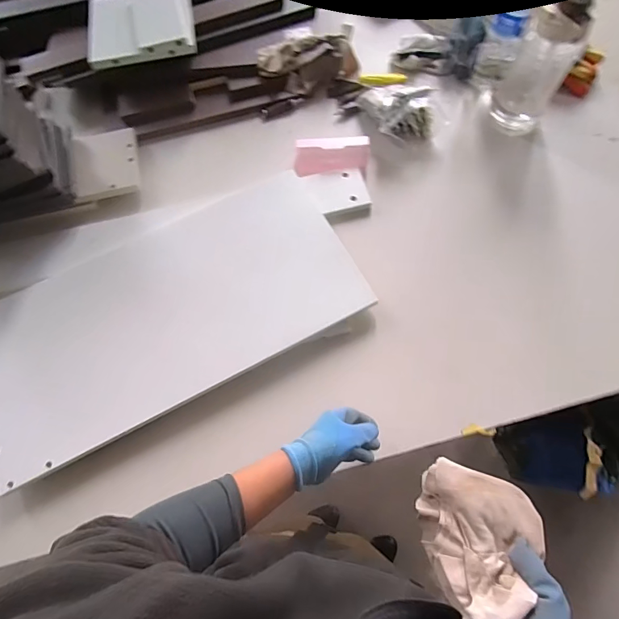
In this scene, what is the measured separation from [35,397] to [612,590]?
1.76 meters

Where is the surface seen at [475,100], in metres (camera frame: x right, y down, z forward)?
(0.378, -0.476, 0.882)

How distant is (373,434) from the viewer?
514 mm

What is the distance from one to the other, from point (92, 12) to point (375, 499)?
5.500ft

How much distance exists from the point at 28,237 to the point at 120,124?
31.1 centimetres

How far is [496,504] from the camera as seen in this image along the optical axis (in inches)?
18.07

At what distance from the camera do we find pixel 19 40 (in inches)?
41.06

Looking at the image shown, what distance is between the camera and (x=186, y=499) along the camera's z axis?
0.39 m

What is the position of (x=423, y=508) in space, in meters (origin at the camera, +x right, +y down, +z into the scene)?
(0.145, 0.253, 0.491)

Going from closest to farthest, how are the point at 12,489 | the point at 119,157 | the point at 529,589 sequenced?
the point at 529,589 → the point at 12,489 → the point at 119,157

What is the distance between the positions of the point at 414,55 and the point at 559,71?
0.32m

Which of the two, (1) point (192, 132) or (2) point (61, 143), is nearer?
(2) point (61, 143)

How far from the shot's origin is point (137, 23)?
835 millimetres

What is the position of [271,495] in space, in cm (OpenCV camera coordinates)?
(-4.2, 20.3, 42.3)

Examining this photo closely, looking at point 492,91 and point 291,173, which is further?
point 492,91

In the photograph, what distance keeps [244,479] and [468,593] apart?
271 millimetres

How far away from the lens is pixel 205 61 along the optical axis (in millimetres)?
898

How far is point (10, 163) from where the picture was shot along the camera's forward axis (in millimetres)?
656

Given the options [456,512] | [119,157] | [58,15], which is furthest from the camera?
[58,15]

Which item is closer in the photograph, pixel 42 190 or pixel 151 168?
pixel 42 190

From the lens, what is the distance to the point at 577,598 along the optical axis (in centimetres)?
130.3

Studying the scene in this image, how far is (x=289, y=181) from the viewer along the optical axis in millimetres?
798

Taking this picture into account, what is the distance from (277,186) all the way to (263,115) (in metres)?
0.21
